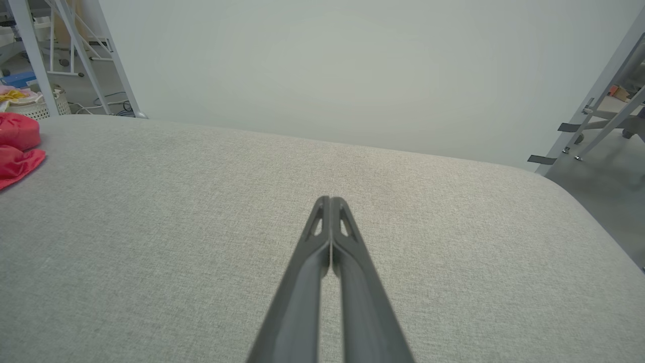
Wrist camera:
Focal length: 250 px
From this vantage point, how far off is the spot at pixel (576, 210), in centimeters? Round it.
Somewhere near 35 cm.
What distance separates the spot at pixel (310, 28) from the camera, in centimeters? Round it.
53 cm, roughly.
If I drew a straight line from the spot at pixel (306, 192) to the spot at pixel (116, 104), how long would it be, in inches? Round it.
Roughly 65 in in a straight line.
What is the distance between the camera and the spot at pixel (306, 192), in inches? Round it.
Somewhere near 13 in.
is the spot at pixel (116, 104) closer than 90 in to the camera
Yep.
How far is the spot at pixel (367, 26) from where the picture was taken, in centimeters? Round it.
Approximately 51 cm.
